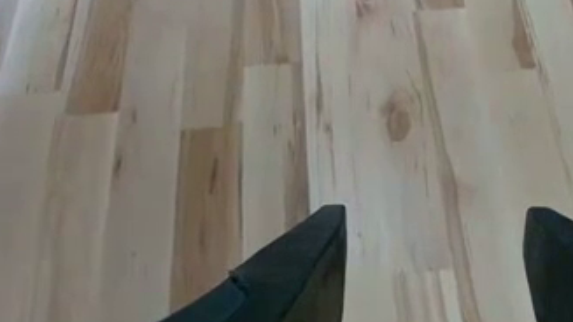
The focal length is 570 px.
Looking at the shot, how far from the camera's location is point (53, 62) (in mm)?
457

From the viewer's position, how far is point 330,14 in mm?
445

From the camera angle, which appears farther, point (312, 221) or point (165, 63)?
point (165, 63)

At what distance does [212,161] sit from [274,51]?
0.322ft

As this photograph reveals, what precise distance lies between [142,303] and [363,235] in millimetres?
140

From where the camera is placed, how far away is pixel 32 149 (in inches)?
16.81

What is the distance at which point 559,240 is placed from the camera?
0.083 meters

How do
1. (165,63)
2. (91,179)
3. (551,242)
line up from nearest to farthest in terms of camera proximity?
(551,242)
(91,179)
(165,63)

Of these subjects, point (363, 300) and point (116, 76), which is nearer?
point (363, 300)

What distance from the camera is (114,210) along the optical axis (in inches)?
15.69

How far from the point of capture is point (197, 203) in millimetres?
393

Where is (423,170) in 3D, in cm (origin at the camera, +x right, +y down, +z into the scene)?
(9.4, 0.7, 37.9)

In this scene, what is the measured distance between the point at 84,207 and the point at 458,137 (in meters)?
0.254

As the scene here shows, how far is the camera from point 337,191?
38.2 cm

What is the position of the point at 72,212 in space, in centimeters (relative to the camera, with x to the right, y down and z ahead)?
(-13.5, 3.3, 40.2)

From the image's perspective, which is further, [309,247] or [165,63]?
[165,63]

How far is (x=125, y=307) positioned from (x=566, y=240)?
32.8cm

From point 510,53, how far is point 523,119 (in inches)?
2.31

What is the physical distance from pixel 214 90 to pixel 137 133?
6.1 cm

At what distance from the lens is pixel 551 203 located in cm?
35.6

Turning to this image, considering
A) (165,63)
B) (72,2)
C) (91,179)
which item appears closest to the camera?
(91,179)

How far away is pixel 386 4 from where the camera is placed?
1.453 feet

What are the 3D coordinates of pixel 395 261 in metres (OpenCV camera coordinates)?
(0.070, 0.064, 0.357)
